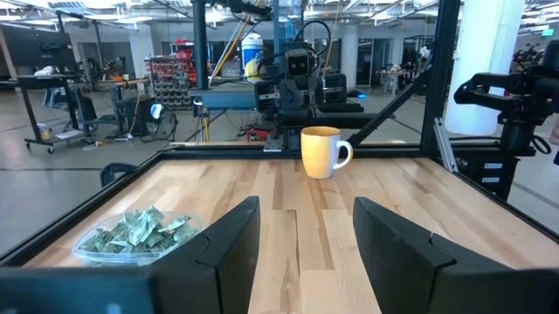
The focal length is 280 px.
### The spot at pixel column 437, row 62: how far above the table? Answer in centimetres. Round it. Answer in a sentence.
Measured up from the table, the spot at pixel column 437, row 62 is at 18 cm.

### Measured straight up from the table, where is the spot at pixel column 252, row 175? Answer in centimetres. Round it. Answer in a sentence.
Relative to the table, the height of the spot at pixel column 252, row 175 is 0 cm.

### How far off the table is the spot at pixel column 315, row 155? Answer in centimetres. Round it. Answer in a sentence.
The spot at pixel column 315, row 155 is 4 cm above the table.

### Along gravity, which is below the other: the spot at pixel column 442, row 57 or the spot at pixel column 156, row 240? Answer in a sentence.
Of the spot at pixel column 442, row 57 and the spot at pixel column 156, row 240, the spot at pixel column 156, row 240 is lower.

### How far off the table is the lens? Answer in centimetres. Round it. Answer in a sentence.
The lens's height over the table is 23 cm.

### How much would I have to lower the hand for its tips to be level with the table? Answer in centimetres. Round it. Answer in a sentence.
The tool tip's height over the table is 17 cm.

